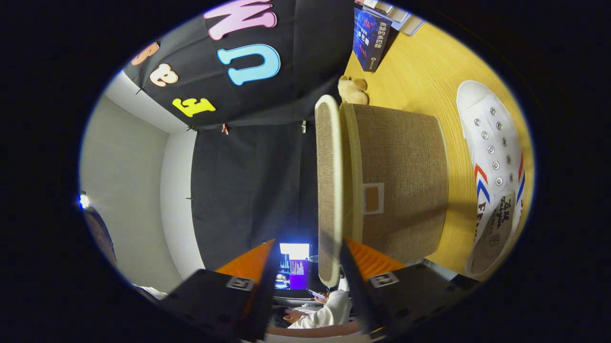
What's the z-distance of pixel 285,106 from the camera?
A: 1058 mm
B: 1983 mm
A
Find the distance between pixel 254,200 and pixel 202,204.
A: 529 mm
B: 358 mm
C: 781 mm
A
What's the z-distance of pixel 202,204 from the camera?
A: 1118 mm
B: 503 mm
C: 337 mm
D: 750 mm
A
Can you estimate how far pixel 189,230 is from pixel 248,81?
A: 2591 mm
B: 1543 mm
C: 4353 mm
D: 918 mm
B
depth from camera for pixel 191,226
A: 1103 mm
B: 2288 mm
A
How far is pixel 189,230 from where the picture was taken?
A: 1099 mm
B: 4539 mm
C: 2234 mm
A
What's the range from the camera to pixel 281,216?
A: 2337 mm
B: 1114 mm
B
